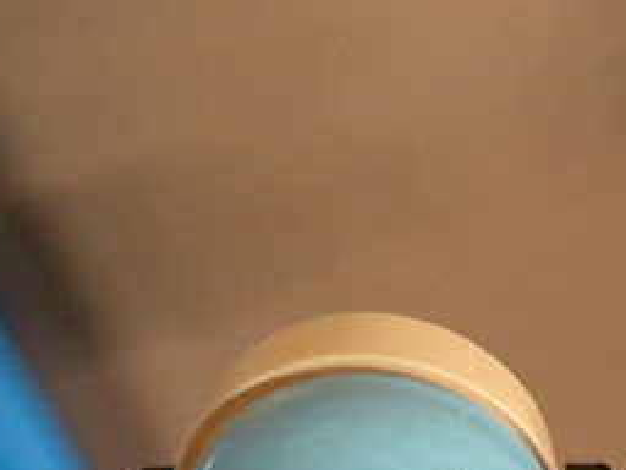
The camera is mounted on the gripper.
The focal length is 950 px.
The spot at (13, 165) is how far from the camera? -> 32.2cm from the camera.
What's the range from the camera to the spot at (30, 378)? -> 36.1cm.
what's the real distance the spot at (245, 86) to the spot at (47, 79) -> Best guess: 6.2cm.
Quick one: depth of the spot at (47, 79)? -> It's 31.0cm away.
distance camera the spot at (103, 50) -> Close to 30.6cm.
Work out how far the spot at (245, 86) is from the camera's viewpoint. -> It's about 31.4cm away.
